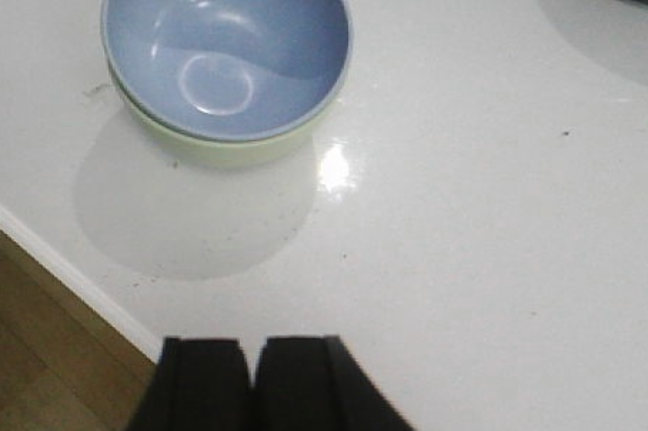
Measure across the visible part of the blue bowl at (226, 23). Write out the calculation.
Real size ≈ 13.4 cm
Edge pixels: (102, 32), (348, 32)
Size in the image = 348 - 102 = 246 px
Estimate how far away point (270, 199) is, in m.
0.409
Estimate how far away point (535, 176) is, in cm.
42.4
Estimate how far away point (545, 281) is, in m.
0.390
